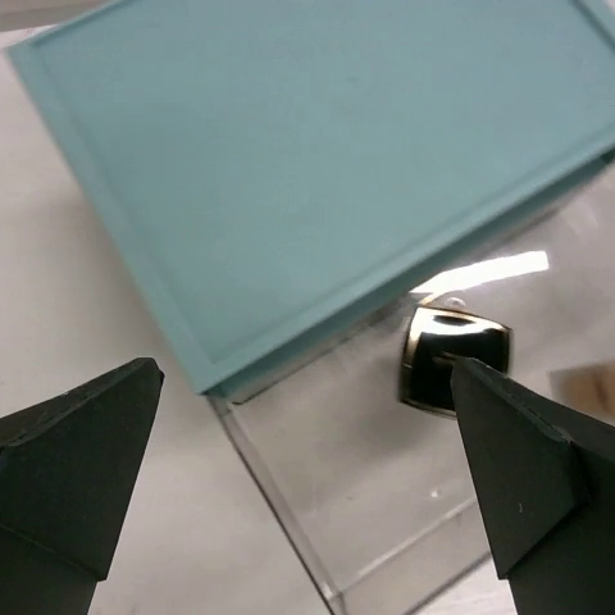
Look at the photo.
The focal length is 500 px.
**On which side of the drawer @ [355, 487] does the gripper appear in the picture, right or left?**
left

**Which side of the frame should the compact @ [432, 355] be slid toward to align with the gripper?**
left

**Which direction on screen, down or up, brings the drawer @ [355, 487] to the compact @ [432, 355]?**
up

